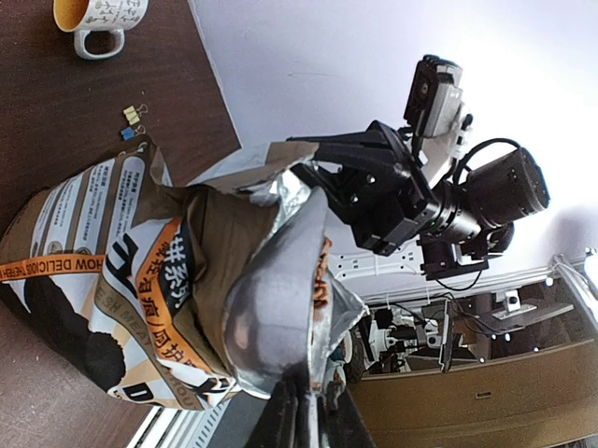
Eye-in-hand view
### I'm wondering how far the surface at 242,414 is from the surface at 35,173. Report lengths in meters.
0.506 meters

### Report the depth value at the surface at 452,189. Report lengths in meters.
0.255 meters

### Estimate the distance between the camera and the surface at 35,173. Report lengths in meters.
0.254 meters

### What is the distance between the camera and the surface at 67,269 (meters)?
0.168 meters

### How far into the scene is the surface at 242,414, counting from the camera (meters)?
0.504 meters

### I'd like to know the distance between the surface at 446,400 and the surface at 452,189. Report lengths in meters.
2.758 meters

### How far is the surface at 435,394 from the surface at 67,269 (meters)?
2.932 meters

### How far is the surface at 572,212 from where the picture was taken (meters)?
0.611 meters

